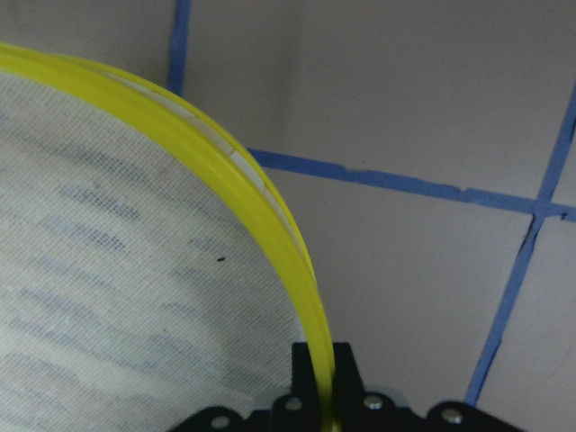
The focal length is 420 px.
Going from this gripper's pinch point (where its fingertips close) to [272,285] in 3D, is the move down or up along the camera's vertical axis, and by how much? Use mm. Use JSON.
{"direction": "up", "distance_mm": 34}

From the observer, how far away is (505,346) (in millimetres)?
295

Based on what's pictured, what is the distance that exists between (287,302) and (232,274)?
0.074ft

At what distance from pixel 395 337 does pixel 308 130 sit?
0.515ft

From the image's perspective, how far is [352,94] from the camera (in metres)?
0.245

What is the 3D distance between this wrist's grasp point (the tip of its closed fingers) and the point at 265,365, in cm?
2.2

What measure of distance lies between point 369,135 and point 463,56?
0.069 meters

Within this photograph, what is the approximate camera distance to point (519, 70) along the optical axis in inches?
9.51

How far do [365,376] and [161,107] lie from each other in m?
0.258

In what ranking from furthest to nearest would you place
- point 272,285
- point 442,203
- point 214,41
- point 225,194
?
point 442,203 → point 214,41 → point 272,285 → point 225,194

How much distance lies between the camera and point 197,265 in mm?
151

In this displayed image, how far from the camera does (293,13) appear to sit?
232 mm

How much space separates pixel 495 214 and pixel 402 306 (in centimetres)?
8.6

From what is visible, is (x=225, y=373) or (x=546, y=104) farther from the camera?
(x=546, y=104)

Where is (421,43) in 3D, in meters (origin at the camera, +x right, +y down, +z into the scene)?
(0.073, -0.097, 0.237)

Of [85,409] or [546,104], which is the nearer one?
[85,409]

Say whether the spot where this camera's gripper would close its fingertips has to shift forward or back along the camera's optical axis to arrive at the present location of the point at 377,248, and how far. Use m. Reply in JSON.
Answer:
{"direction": "forward", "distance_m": 0.113}

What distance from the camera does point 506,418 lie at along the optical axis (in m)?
0.313

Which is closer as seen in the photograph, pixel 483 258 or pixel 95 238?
pixel 95 238

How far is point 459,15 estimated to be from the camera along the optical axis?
23.3 cm

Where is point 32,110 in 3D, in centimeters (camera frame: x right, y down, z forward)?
(-8.3, -3.3, 13.2)

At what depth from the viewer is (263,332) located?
0.157m

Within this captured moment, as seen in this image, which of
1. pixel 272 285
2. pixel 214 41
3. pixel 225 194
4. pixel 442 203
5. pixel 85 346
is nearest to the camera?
pixel 225 194

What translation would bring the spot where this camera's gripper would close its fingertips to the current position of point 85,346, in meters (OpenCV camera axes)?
(-0.098, -0.004, 0.013)

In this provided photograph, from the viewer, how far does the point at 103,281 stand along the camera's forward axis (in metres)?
0.158

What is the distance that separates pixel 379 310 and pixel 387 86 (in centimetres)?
14.8

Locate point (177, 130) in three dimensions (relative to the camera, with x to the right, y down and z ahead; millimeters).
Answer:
(-30, -22, 109)
